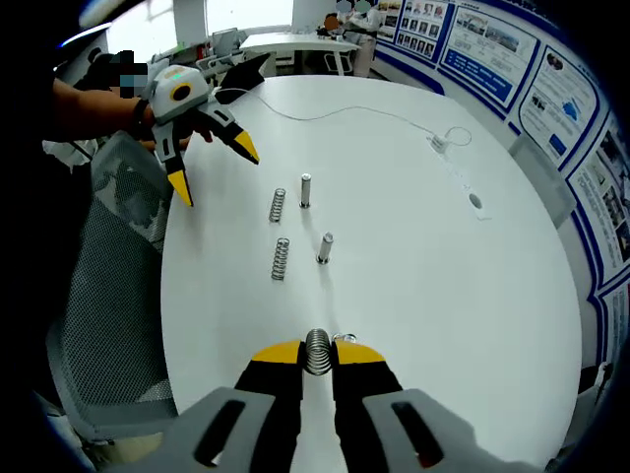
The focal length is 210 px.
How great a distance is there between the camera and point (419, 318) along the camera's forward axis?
9.32 inches

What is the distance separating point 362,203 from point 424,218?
0.110 meters

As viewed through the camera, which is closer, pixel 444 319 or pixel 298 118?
pixel 444 319

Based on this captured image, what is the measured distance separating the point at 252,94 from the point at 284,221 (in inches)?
20.02

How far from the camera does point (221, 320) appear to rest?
21.7 centimetres

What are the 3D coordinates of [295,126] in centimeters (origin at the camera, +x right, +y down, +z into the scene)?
(-5.0, -25.8, 40.3)

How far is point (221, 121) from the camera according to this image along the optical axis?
212mm

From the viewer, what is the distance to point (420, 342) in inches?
8.75

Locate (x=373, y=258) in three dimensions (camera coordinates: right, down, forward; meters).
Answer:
(0.073, 0.019, 0.271)

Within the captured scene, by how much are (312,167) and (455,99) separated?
100.00 inches

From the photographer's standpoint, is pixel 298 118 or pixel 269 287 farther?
pixel 298 118

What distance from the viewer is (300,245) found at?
27.1cm

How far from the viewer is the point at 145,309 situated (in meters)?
0.234

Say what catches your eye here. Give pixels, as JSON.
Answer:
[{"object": "pin", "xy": [348, 337]}, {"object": "mesh chair", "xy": [118, 297]}]

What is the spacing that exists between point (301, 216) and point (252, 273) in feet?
0.345

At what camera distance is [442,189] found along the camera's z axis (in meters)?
0.354

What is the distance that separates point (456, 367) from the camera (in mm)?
205

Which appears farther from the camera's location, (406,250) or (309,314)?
(406,250)
